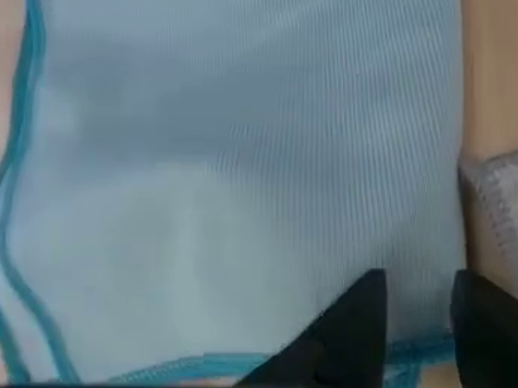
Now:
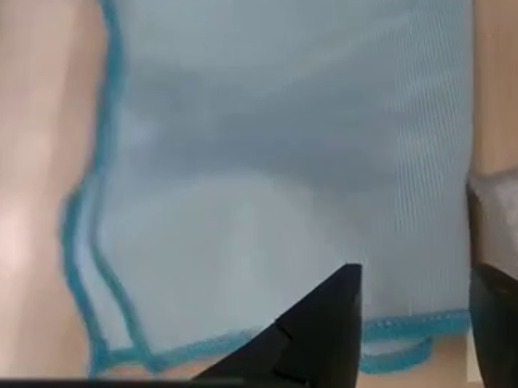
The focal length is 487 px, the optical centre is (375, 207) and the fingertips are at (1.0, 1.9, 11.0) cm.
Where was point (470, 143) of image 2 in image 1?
[460, 121]
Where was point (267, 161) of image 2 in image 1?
[211, 150]
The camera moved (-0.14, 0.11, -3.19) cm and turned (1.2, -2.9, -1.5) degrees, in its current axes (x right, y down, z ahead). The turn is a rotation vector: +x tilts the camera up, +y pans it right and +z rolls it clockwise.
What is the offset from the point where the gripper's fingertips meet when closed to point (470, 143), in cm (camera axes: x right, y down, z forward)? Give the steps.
Same point in image 1: (460, 121)
Lens distortion: small
With the camera's turn undone = (460, 121) rotated by (-1.2, 2.9, 1.5) degrees = (487, 133)
Disparity in x = 487 - 470 = 17 px
Pixels from centre = 487 - 375 = 112 px
Depth = (focal length * move right - pixels from centre * move ahead) / disparity = (487 * (-0.14) - 112 * (-3.19)) / 17 = (-68.18 - (-357.28)) / 17 = 289.1 / 17 = 17.0 cm
Right of the camera = (x - centre x) * depth / focal length = (470 - 375) * 17.0 / 487 = 3.3 cm
Down from the camera = (y - centre y) * depth / focal length = (143 - 207) * 17.0 / 487 = -2.2 cm
From the fingertips = (right, down, depth) - fingertips = (3.3, -2.2, 17.0) - (1.0, 1.9, 11.0) = (2.3, -4.1, 6.0) cm
Between the fingers? no
